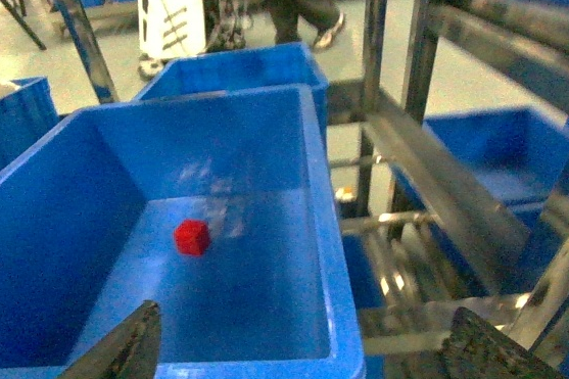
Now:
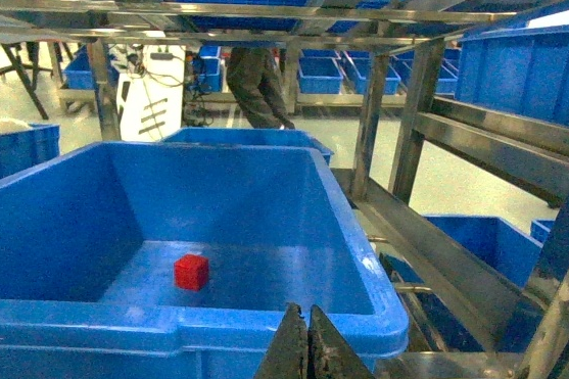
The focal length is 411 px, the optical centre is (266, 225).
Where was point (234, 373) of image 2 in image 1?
out of view
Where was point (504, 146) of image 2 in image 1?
[521, 55]
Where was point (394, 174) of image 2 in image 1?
[407, 80]
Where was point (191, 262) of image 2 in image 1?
[190, 229]
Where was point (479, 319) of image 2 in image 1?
[486, 254]
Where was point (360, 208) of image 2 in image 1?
[371, 122]
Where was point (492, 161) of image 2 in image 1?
[509, 72]
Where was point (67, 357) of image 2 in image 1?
out of view
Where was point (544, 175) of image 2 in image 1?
[564, 92]
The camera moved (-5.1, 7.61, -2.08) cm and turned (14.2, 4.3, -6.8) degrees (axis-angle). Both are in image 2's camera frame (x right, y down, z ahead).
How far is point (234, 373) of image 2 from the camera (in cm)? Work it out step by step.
Match in image 1: out of view, so can't triangulate
Estimated depth ≈ 22.3 cm
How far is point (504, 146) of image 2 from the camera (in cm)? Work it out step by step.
Match in image 1: (521, 55)
Lens distortion: small
Without the rotation = (521, 55) rotated by (-14.2, -4.3, 6.8) degrees = (478, 195)
Disparity in y = 195 − 146 = 49 px
Pixels from centre = 195 − 225 = -30 px
Depth = (focal length × move down − pixels from centre × move ahead) / disparity = (411 × 7.61 − (-30) × (-2.08)) / 49 = (3127.71 − 62.4) / 49 = 3065.31 / 49 = 62.6 cm
